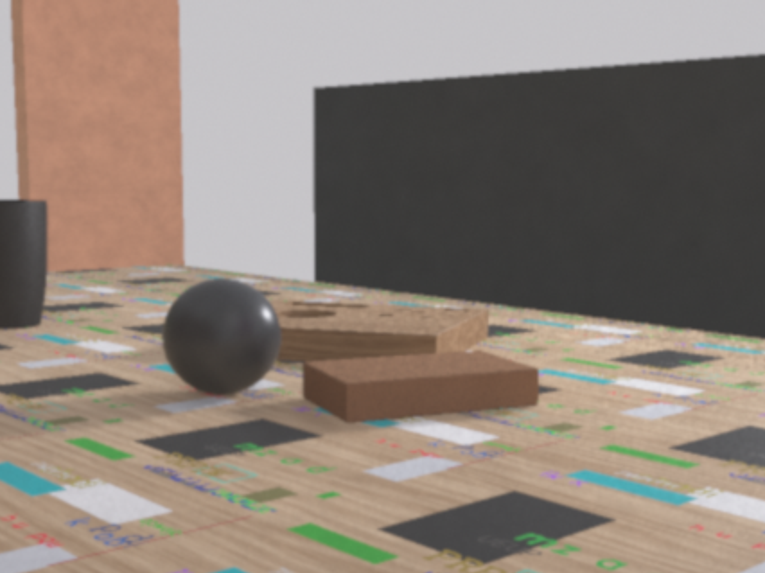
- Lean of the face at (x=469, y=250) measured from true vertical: 0 deg
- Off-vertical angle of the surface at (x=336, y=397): 0 deg
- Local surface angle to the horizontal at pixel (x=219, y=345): 89 deg
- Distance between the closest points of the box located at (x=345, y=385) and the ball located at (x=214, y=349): 1.7 centimeters
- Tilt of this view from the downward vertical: 84 deg
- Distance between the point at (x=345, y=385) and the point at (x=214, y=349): 8.6 centimeters
